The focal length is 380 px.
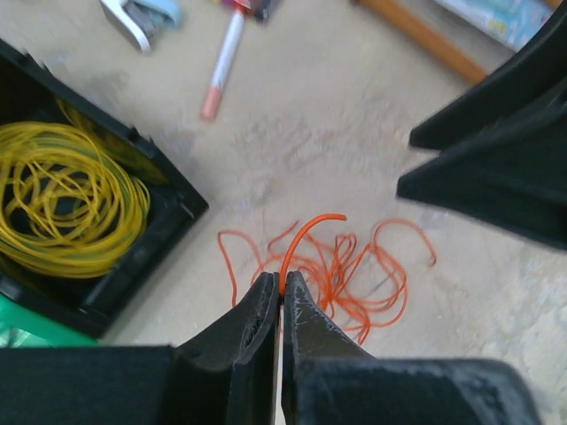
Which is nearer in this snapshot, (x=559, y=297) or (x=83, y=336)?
(x=83, y=336)

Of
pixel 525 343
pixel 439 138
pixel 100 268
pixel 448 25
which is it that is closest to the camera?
pixel 439 138

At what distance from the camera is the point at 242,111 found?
1.169ft

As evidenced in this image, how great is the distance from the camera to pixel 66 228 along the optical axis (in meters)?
0.288

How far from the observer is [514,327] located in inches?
12.93

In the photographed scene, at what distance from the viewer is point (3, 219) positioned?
0.852 ft

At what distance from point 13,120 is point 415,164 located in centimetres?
34.8

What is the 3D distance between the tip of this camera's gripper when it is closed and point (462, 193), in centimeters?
9.4

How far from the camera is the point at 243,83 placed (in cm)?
36.5

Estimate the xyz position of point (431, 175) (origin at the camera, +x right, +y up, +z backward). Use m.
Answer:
(0.070, 0.017, -0.176)

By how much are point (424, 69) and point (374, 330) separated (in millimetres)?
274

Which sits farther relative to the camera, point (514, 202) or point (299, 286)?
point (514, 202)

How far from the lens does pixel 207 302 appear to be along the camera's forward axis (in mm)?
305

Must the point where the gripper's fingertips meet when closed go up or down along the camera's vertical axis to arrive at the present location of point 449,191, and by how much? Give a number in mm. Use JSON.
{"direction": "up", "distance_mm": 36}

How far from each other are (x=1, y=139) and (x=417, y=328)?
14.32 inches

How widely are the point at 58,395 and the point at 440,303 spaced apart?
34.1 centimetres

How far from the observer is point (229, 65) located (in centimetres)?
36.5

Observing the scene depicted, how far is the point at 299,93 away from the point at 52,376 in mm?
363

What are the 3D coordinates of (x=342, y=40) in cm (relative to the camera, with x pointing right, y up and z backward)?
(6.2, 17.9, -39.4)

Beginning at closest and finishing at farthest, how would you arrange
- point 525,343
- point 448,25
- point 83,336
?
point 83,336
point 525,343
point 448,25

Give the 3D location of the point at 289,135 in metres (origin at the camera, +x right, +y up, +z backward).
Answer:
(0.006, 0.072, -0.355)

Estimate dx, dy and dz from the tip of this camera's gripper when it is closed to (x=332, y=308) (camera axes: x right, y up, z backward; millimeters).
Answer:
(41, -53, -165)

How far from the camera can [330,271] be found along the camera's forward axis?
1.059 feet

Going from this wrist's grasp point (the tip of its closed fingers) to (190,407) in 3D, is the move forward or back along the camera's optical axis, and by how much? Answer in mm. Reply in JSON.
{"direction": "back", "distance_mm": 109}

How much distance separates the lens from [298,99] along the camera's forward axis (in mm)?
367

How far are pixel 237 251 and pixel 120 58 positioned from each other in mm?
209

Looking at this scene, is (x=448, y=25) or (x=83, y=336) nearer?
(x=83, y=336)
